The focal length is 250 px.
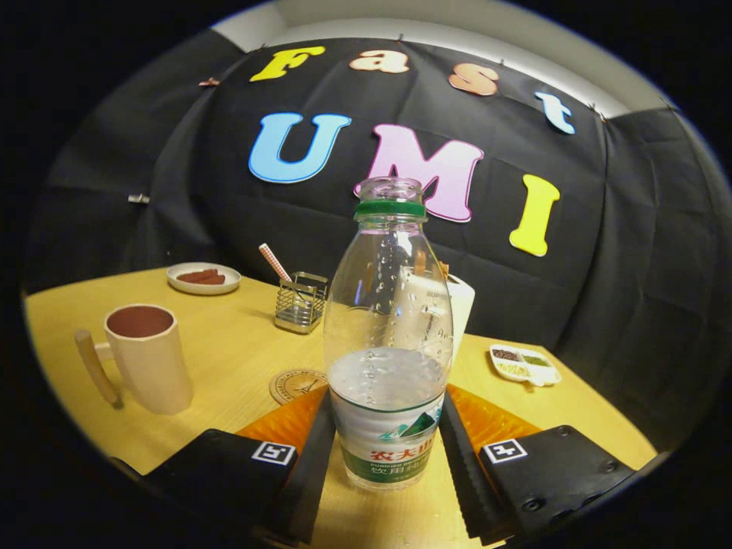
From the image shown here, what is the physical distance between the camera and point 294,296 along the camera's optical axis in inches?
16.56

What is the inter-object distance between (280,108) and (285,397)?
0.977 metres

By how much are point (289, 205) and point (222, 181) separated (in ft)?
1.034

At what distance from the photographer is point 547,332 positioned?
0.693 meters

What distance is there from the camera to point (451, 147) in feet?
2.105

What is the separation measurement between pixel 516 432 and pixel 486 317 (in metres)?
0.707

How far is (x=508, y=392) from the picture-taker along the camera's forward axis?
31.5 cm

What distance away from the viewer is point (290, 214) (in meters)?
0.713

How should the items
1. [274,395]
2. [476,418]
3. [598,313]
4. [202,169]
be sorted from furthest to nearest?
1. [202,169]
2. [598,313]
3. [274,395]
4. [476,418]

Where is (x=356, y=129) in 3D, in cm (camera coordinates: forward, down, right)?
(66.0, -52.3, -4.2)

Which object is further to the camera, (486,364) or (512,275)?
(512,275)

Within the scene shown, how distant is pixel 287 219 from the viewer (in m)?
0.716

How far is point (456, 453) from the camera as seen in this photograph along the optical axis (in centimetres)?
6.9

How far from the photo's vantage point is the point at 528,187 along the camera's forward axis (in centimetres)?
63.7

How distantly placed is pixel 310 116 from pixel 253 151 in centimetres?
23.4

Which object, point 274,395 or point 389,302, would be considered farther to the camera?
point 274,395

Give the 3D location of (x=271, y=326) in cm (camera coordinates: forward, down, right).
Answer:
(42.5, 10.7, -17.5)
